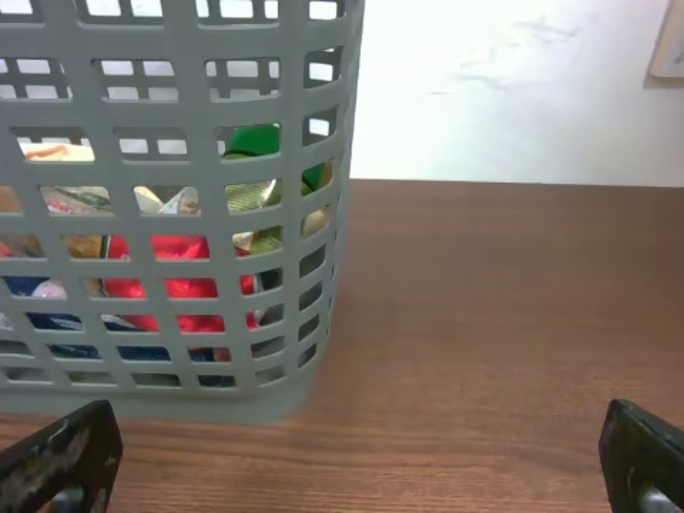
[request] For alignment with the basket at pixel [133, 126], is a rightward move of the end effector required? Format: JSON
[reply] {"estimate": false}
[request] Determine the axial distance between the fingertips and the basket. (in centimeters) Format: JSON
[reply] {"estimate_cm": 9.3}
